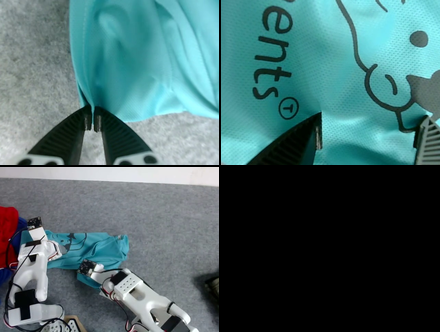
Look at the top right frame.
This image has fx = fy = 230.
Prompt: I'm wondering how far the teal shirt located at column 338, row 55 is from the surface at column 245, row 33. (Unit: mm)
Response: About 47 mm.

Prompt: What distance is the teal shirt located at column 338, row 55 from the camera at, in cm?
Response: About 11.5 cm.

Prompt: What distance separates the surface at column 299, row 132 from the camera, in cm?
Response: About 10.7 cm.

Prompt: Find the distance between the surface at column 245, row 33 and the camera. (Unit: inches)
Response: About 4.4 in.

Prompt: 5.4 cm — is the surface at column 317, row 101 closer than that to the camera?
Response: No.

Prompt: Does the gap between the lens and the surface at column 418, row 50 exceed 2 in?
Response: Yes.

